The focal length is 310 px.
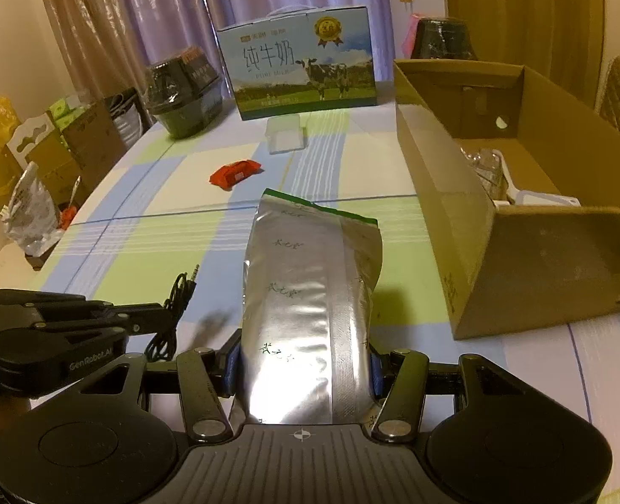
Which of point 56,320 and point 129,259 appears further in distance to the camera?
point 129,259

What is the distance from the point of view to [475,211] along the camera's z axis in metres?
0.16

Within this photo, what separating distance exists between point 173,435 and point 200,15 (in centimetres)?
163.3

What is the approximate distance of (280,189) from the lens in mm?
408

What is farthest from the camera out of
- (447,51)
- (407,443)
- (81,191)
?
(81,191)

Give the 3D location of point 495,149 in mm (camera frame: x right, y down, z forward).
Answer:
(279, -155, 402)

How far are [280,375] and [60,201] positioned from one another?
1.38 meters

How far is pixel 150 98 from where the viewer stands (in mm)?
519

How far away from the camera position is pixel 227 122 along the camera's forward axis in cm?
61.3

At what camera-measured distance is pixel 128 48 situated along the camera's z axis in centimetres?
118.6

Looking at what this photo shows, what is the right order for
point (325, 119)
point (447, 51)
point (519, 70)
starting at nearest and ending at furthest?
point (519, 70) → point (447, 51) → point (325, 119)

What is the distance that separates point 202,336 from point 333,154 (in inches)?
12.28

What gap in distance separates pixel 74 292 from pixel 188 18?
4.716 feet

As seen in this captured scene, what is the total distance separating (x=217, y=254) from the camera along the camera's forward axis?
34.3cm

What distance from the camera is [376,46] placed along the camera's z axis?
121.6 centimetres

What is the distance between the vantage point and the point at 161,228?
0.40m

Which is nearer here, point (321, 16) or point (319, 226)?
point (319, 226)

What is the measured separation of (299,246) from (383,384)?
0.234 feet

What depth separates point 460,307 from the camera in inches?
8.15

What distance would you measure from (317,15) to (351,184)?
1.058ft

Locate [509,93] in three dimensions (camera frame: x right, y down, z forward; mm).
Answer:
(296, -236, 360)

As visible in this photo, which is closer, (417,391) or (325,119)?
(417,391)

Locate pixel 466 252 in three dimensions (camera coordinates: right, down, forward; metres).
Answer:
(0.101, 0.000, 0.188)
